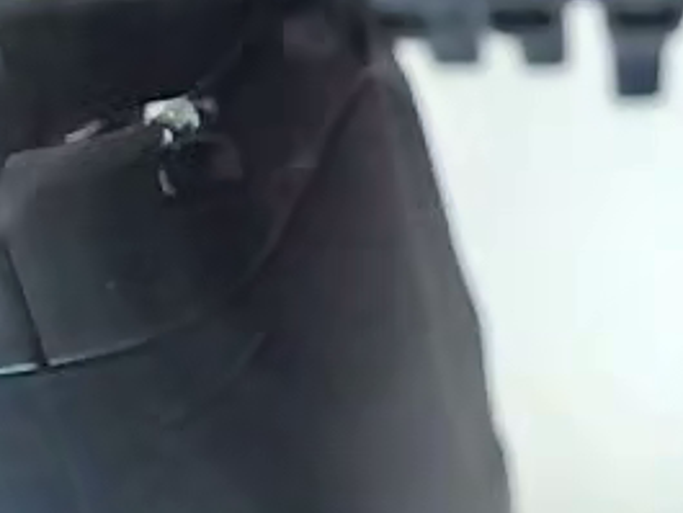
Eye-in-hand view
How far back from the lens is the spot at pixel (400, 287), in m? Around 0.067 m.
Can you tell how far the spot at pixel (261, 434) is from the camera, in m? 0.065 m or so.
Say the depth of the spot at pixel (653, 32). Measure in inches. 3.2 in or so.
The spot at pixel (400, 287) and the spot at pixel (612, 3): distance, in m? Somewhere around 0.038 m.
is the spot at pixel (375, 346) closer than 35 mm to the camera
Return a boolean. false
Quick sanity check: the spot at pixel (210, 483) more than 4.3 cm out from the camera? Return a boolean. true
